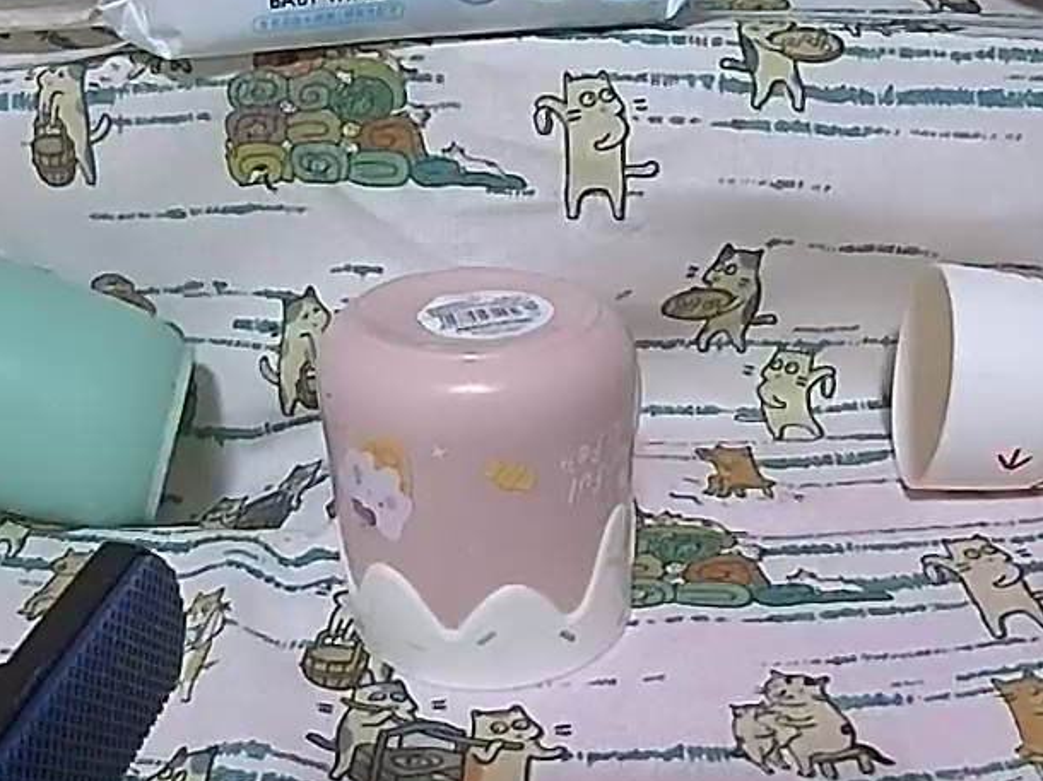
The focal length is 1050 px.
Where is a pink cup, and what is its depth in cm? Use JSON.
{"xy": [474, 392], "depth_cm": 24.1}
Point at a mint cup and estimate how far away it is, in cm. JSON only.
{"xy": [57, 392], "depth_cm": 31.5}
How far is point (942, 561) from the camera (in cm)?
31.1
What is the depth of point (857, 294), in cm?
39.4
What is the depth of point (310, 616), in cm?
28.6
